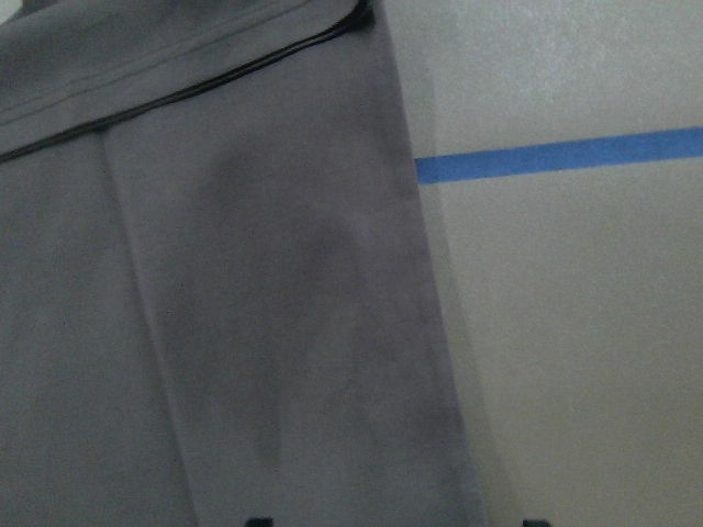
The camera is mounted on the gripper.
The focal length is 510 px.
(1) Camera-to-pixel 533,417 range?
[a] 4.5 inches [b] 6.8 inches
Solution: b
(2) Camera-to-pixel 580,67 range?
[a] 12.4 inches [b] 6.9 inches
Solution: b
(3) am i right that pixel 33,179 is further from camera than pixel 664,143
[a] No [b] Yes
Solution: b
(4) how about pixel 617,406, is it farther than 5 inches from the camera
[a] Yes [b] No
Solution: a
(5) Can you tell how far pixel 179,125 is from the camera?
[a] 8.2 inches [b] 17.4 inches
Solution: a
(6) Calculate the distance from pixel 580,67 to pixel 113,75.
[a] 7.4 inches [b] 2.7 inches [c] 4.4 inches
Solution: a
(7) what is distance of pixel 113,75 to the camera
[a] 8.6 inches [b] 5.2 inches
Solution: a
